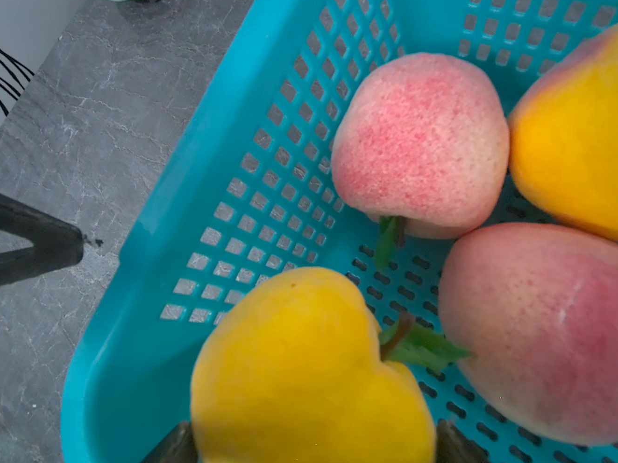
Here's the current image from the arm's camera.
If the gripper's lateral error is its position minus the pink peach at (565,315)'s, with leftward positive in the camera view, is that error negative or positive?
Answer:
Positive.
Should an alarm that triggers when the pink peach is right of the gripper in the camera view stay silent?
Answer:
No.
